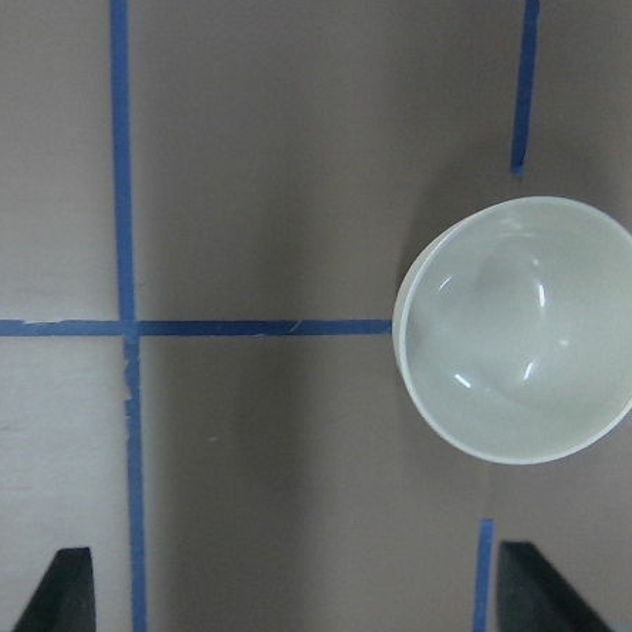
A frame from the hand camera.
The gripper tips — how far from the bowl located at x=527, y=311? 12.3 inches in a straight line.
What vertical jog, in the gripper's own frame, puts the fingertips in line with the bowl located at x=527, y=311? Shift 1.4 inches up.
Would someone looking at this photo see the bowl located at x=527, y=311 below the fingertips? No.
